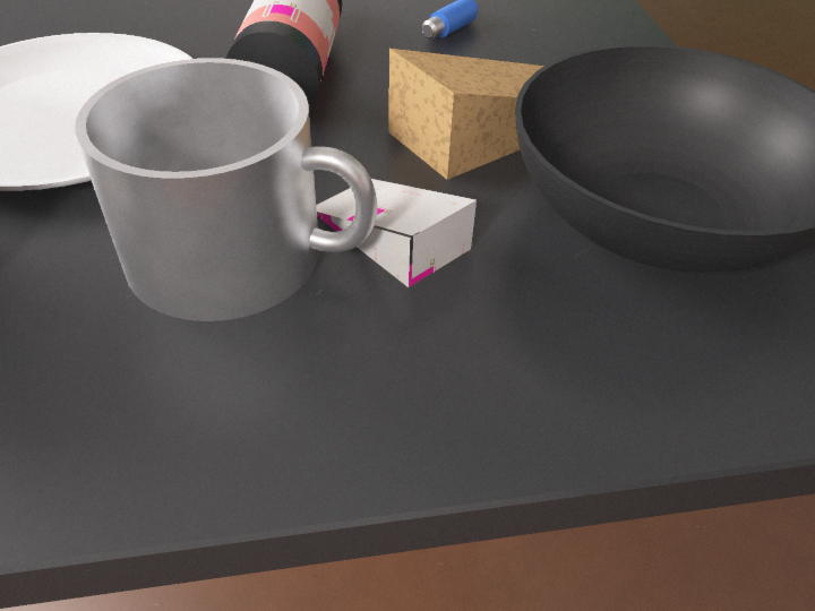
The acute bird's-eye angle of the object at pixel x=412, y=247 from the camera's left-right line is 48 degrees.
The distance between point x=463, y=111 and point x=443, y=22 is 17.5 centimetres.
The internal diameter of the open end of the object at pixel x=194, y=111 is 8.9 centimetres.
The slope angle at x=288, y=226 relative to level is 90 degrees.
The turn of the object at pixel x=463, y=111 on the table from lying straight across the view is 35 degrees.
